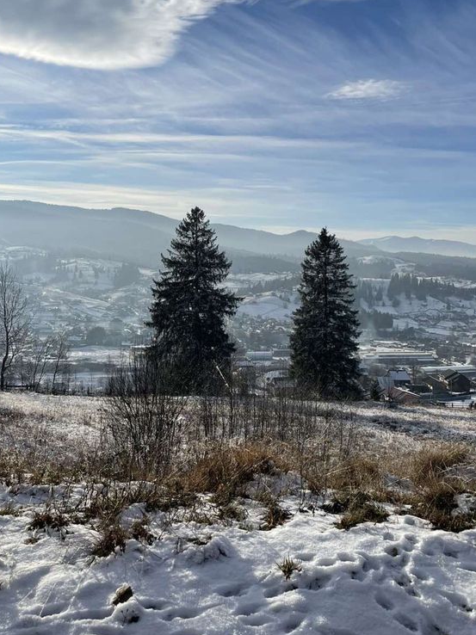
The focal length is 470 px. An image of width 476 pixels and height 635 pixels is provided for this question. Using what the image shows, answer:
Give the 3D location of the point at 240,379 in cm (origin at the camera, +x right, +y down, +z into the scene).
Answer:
(7, 189, 1453)

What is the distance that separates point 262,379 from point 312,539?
13.1 m

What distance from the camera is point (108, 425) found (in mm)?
9519

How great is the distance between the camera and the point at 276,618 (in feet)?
11.6

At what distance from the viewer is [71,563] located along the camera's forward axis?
4.07 metres

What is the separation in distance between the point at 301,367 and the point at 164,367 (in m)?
18.0

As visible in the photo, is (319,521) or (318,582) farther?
(319,521)

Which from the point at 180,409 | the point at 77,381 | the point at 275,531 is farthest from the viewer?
the point at 77,381

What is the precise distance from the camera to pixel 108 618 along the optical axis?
3475mm

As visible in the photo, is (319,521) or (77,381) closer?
(319,521)

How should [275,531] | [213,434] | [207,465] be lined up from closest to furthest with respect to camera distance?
[275,531] < [207,465] < [213,434]

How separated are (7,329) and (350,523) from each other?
27554 millimetres

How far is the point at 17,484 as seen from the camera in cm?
584

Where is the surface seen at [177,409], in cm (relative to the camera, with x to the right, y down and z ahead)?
(-118, 180, 932)

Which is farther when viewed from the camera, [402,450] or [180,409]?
[402,450]

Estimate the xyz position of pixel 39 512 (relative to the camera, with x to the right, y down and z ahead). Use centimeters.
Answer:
(-203, 199, 491)

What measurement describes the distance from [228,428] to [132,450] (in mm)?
6018

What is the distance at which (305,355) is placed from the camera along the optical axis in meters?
27.5

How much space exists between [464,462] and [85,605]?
18.9 ft

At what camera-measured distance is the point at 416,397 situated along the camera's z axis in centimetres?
4156

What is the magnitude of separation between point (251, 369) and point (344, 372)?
12.1 m

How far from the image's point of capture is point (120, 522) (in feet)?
15.2

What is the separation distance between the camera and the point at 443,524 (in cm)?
514
